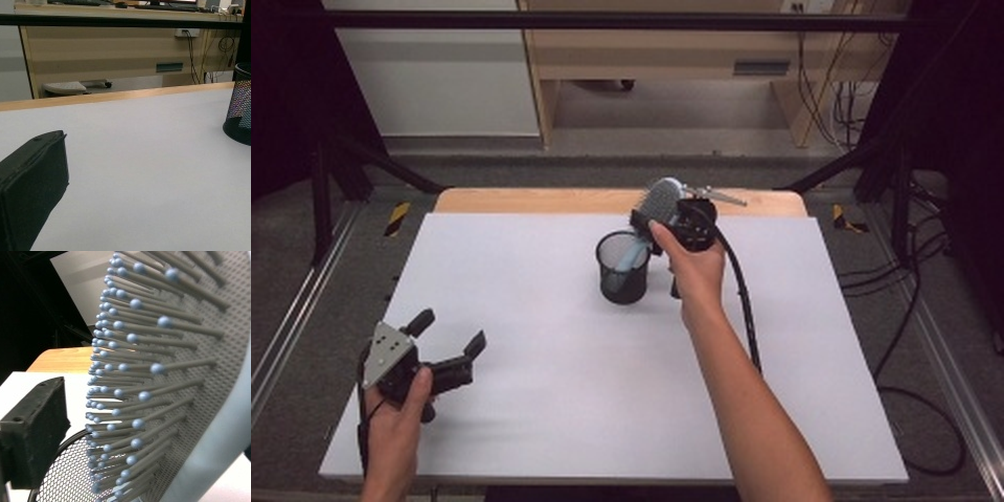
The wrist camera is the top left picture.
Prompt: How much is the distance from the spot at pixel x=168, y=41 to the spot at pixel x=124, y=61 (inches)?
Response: approximately 12.9 inches

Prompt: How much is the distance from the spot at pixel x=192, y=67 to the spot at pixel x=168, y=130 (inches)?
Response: approximately 57.1 inches

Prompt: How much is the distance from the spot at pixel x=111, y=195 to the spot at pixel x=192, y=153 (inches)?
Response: approximately 4.8 inches

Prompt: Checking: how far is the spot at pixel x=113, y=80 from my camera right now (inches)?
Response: approximately 93.4 inches

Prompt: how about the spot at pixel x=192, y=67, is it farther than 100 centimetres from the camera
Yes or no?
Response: yes

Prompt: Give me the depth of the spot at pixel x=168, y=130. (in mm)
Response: approximately 338 millimetres

